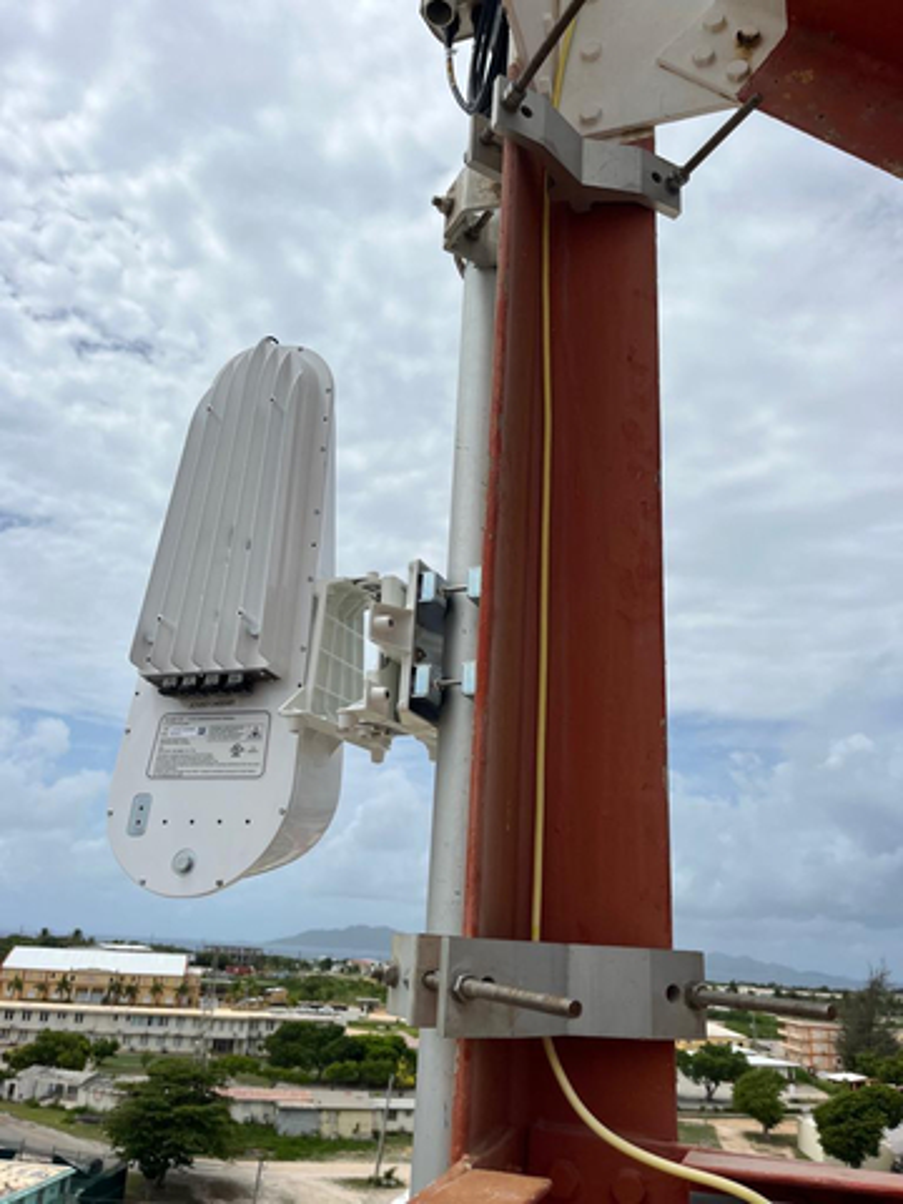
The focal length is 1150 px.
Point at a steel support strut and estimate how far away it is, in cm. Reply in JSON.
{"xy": [583, 675], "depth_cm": 121.5}
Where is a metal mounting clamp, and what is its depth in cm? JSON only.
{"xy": [585, 159], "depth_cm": 135.9}
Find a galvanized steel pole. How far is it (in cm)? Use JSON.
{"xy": [457, 708], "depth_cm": 147.2}
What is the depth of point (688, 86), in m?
1.41
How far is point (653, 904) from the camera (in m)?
1.14
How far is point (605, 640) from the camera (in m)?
1.23
